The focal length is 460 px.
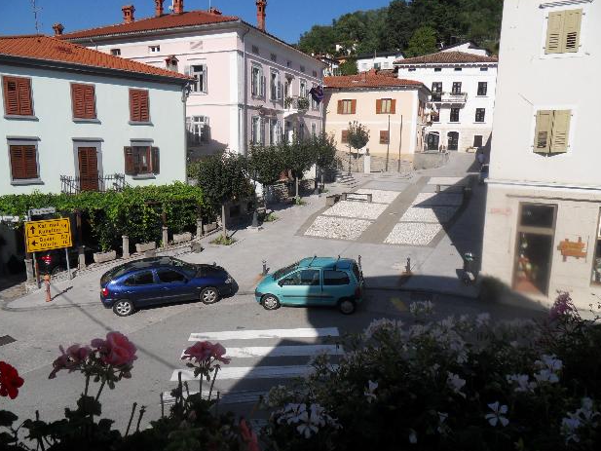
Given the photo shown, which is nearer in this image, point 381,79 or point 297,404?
point 297,404

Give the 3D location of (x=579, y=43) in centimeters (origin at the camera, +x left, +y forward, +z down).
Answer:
(-798, 1328, -522)

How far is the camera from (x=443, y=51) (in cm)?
6120

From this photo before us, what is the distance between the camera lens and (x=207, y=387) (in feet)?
33.8

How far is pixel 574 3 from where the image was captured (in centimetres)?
1321

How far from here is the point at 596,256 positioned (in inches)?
560

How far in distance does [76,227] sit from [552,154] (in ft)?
60.6

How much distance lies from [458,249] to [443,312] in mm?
6738

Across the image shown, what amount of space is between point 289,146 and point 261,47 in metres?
8.13

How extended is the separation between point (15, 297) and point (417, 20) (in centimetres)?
7744

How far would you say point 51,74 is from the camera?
66.9 ft

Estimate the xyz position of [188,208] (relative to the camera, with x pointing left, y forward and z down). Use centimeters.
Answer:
(547, 2263, -81)

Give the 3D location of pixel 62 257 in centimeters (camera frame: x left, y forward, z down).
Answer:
(984, 1920, 133)

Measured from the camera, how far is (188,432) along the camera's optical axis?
7.79 ft

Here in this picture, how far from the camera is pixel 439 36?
238 feet

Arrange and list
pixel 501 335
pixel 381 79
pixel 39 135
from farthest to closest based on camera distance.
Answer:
pixel 381 79
pixel 39 135
pixel 501 335

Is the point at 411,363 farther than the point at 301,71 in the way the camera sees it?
No

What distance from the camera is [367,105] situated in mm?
44064

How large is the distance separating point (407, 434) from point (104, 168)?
73.5 ft

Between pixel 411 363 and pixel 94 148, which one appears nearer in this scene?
pixel 411 363

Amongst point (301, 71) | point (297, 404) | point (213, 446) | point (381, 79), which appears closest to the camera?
point (213, 446)

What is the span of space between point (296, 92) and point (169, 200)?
63.0ft

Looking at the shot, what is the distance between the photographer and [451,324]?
162 inches
